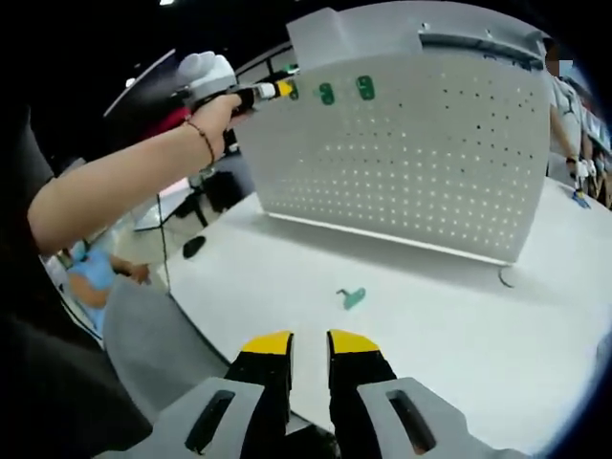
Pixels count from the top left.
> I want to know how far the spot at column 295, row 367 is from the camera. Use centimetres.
About 25.4 cm.
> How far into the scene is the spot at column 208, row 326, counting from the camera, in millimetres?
About 343 mm.
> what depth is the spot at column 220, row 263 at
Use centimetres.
About 50.5 cm.
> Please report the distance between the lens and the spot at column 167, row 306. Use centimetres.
About 41.2 cm.
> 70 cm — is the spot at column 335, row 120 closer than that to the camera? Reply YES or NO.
YES.
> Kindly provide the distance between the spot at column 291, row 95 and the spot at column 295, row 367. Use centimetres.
About 49.0 cm.
